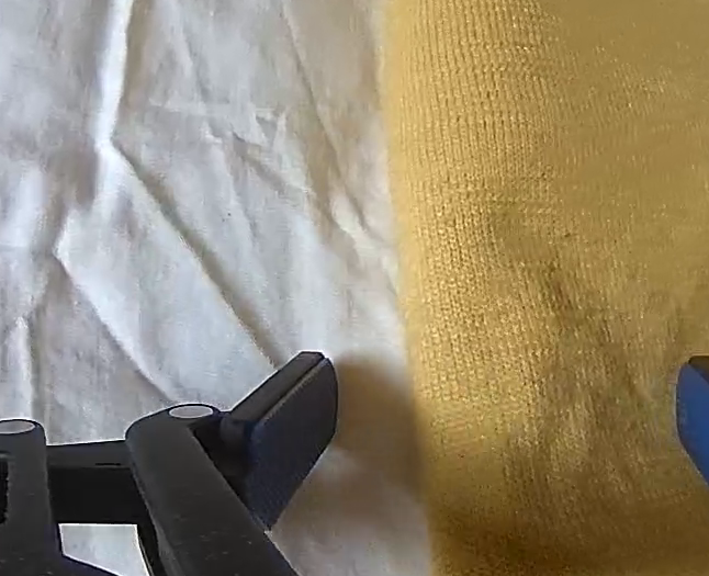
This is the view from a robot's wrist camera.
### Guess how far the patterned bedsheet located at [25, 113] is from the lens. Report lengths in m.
Approx. 0.153 m.

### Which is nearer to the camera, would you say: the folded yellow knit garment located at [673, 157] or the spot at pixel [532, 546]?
The spot at pixel [532, 546].

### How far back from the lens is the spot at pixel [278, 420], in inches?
Approx. 4.6 in.

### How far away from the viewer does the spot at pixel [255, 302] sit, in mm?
Approx. 152 mm.

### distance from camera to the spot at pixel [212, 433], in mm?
Approx. 106 mm.

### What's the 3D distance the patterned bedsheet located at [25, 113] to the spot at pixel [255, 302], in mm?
Approx. 60 mm.

